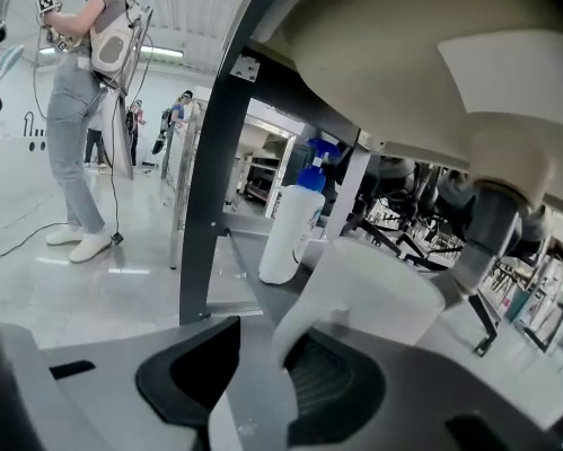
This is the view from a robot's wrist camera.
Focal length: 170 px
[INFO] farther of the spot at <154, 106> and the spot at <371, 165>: The spot at <154, 106>.
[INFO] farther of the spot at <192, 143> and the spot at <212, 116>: The spot at <192, 143>.
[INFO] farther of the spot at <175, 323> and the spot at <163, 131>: The spot at <163, 131>.
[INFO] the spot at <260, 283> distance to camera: 194 millimetres.
